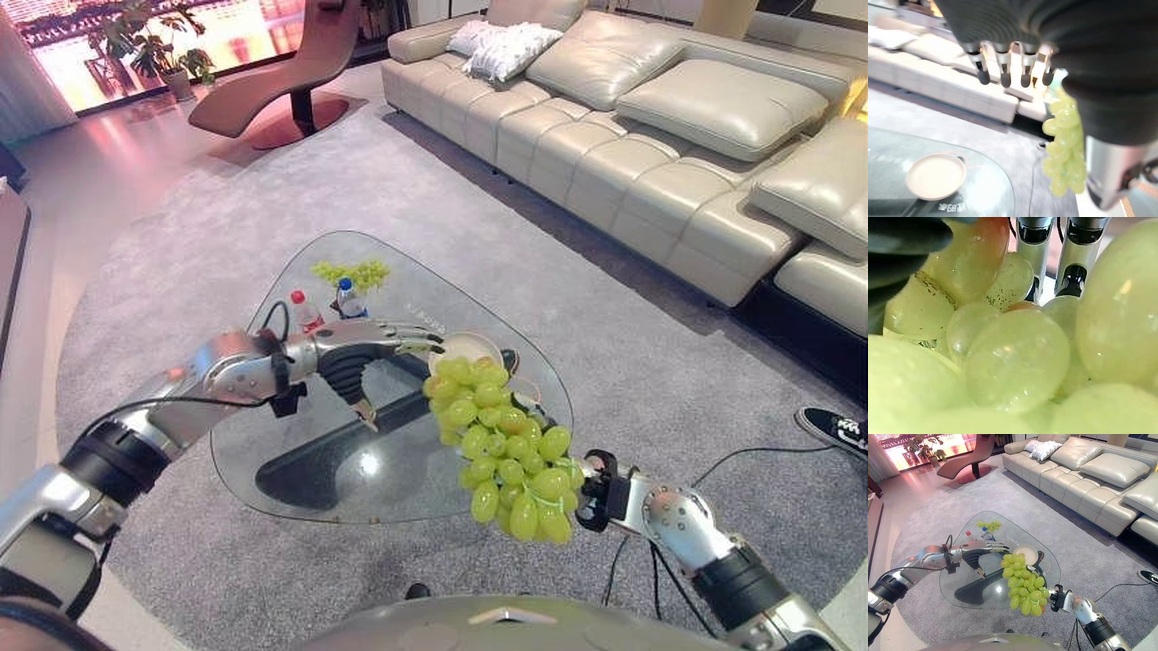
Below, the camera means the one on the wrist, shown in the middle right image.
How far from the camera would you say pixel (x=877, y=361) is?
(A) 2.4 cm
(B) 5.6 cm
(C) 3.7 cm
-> B
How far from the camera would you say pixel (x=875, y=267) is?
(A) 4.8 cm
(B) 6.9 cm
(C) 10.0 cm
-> A
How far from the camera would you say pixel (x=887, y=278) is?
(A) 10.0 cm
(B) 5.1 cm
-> B
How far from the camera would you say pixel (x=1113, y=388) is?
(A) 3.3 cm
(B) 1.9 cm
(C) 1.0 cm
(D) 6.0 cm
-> D
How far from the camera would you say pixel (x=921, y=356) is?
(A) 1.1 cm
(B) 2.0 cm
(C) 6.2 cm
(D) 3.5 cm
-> C
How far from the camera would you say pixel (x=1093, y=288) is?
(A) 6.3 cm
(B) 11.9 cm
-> A
